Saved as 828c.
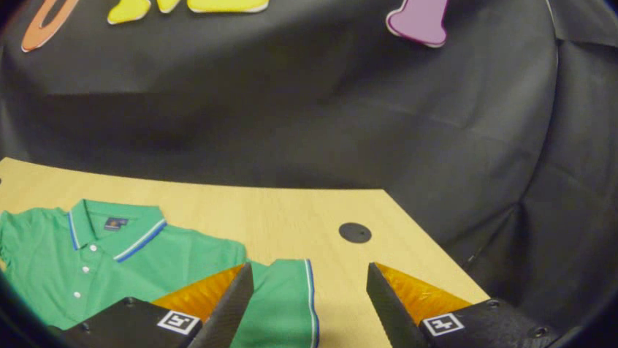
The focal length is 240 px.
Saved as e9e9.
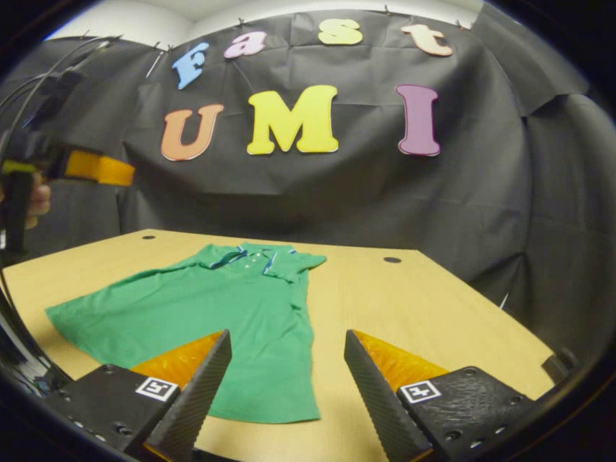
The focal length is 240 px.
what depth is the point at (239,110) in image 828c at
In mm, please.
~385 millimeters.
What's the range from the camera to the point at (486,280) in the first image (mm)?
~502 millimeters.
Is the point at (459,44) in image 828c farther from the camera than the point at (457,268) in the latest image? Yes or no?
No.
